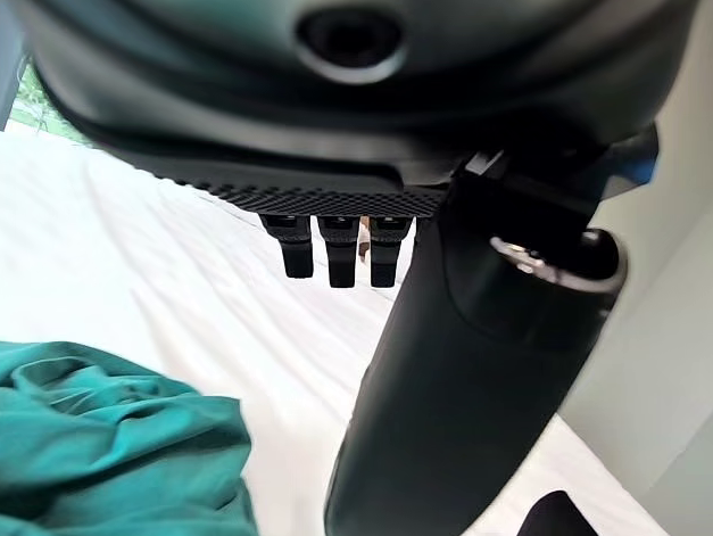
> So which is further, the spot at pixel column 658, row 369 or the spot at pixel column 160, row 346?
the spot at pixel column 658, row 369
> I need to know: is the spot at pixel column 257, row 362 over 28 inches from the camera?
no
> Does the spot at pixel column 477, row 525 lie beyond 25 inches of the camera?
no
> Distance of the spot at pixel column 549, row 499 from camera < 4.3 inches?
no
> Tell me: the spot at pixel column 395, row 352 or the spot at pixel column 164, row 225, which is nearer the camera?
the spot at pixel column 395, row 352
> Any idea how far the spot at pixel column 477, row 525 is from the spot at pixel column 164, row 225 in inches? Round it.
26 inches
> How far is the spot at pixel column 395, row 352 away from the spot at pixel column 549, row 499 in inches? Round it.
12 inches
